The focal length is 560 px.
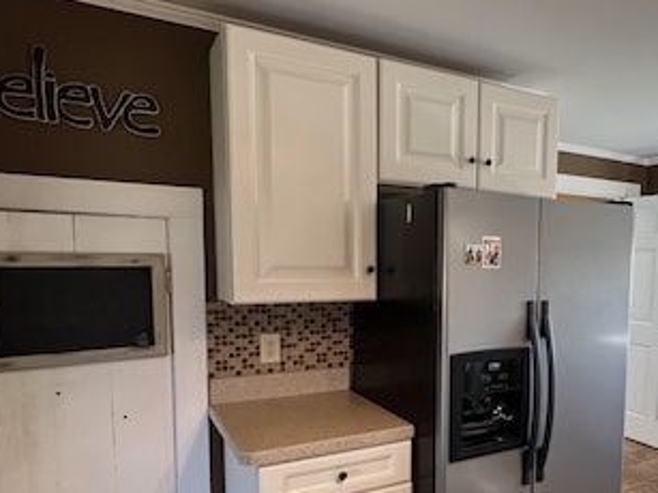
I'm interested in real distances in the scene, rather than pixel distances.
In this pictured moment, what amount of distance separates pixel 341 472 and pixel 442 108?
141cm

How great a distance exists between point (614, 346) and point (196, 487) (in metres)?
1.71

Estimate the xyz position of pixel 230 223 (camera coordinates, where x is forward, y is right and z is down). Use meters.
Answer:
(2.02, -0.30, -0.06)

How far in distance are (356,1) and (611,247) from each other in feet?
4.09

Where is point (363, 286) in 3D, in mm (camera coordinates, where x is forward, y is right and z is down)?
(2121, 140, 155)

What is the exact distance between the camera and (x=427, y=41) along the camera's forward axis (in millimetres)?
2322

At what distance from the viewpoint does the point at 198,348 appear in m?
2.25

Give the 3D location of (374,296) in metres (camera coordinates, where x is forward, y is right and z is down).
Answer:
(2.13, 0.18, 0.20)

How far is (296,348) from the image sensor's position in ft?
7.83

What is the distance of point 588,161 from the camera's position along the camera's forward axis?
4.05 metres

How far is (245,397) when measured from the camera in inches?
91.4

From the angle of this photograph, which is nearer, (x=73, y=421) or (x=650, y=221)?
(x=73, y=421)

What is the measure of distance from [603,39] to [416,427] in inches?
64.1

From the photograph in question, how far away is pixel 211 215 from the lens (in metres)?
2.30

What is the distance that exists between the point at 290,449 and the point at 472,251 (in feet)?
2.73

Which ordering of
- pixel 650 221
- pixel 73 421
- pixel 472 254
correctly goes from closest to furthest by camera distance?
pixel 472 254 < pixel 73 421 < pixel 650 221

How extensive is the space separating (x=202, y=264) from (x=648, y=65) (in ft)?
6.59

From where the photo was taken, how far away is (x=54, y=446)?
2.08 meters

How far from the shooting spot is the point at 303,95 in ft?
6.85

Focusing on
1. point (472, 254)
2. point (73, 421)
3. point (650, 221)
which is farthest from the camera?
point (650, 221)

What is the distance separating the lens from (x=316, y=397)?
232 cm

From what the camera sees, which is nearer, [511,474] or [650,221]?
[511,474]

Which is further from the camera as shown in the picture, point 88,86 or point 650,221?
point 650,221
